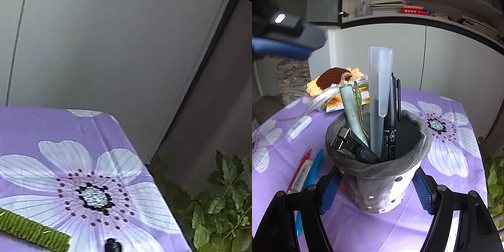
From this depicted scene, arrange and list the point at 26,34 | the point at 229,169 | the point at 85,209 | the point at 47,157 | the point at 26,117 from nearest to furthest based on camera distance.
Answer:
the point at 85,209 < the point at 47,157 < the point at 26,117 < the point at 229,169 < the point at 26,34

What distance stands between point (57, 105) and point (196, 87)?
0.463 m

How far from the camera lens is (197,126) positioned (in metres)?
0.942

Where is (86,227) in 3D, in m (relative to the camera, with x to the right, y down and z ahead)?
(-0.045, 0.119, 0.323)

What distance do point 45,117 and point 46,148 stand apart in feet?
0.289

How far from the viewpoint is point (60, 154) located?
0.414 metres

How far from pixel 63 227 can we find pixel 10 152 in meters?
0.140

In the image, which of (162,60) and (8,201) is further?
(162,60)

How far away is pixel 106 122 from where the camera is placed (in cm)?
53.6

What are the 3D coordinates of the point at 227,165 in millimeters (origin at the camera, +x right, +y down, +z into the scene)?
(208, 71, 559)

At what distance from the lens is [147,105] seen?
0.896 m

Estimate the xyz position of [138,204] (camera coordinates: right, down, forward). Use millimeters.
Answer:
(19, 107, 391)

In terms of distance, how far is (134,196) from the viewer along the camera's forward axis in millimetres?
400

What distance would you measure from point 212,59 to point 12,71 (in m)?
0.601

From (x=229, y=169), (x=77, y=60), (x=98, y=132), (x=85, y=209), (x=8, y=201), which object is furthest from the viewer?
(x=77, y=60)

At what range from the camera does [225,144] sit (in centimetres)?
84.1

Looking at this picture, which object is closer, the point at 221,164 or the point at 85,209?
the point at 85,209

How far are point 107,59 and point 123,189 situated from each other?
430mm

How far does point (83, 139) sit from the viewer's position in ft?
1.530

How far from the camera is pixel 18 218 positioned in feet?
0.886

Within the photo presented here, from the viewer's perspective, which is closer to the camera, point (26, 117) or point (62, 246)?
point (62, 246)

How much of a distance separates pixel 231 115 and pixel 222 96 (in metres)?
0.067

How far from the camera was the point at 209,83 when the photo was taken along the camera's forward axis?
0.901 meters
